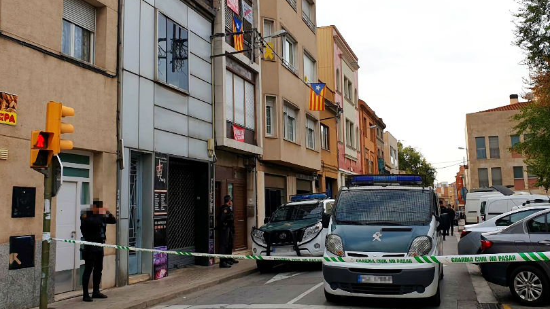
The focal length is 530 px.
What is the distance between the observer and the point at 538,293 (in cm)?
819

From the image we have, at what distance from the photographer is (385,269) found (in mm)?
7947

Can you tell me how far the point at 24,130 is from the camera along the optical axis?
948 cm

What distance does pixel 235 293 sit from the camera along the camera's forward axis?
1078cm

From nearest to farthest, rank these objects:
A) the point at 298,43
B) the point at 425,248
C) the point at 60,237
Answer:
the point at 425,248, the point at 60,237, the point at 298,43

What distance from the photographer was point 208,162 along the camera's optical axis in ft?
53.3

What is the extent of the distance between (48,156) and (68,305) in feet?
9.85

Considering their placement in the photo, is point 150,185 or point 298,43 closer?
point 150,185

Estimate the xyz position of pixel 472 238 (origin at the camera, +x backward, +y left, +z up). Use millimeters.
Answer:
(-11225, -4222, -1784)

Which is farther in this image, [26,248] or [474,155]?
[474,155]

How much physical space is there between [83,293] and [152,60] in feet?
20.4

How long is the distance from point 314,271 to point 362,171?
29.4 m

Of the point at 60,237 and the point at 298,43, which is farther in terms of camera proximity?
the point at 298,43

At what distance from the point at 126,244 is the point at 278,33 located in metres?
8.54

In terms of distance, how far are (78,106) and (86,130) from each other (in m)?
0.51

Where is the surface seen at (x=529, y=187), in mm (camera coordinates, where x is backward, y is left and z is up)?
(-55411, -27002, -3531)

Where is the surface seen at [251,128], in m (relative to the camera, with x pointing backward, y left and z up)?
(-19.63, 0.85, 0.96)

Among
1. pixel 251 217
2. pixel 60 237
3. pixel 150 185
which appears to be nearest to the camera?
pixel 60 237

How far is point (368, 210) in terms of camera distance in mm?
9441

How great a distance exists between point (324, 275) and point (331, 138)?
23477mm

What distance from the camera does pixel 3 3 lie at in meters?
9.18

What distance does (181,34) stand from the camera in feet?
50.0

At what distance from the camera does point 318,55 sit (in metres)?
35.3
